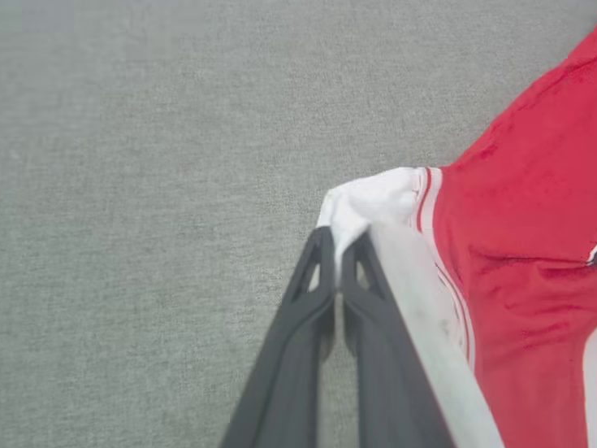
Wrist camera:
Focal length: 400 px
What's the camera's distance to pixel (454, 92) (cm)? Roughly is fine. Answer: Along the camera's viewing axis, pixel (454, 92) is 28 centimetres out.
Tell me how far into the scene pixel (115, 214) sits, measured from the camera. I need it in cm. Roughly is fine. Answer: The depth of pixel (115, 214) is 24 centimetres.
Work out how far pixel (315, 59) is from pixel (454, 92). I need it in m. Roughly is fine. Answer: The real-world distance between pixel (315, 59) and pixel (454, 92) is approximately 0.11 metres.
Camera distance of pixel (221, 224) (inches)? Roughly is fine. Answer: Seen from the camera, pixel (221, 224) lies at a depth of 9 inches.
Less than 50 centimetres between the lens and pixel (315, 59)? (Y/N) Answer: Y
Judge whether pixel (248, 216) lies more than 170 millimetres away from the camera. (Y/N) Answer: Y
